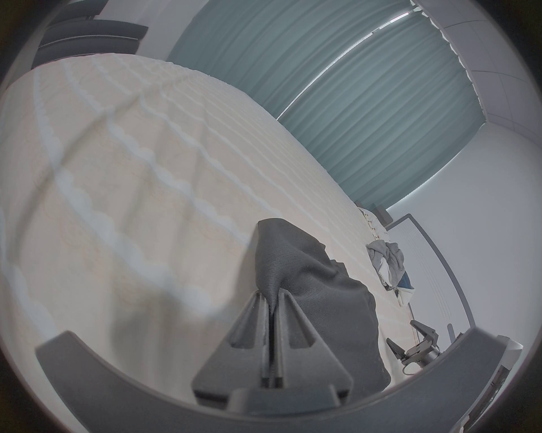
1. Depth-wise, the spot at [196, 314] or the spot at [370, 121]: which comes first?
spot at [196, 314]
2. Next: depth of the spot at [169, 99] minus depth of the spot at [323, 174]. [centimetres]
-68.8
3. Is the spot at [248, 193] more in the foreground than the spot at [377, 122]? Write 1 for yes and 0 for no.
1
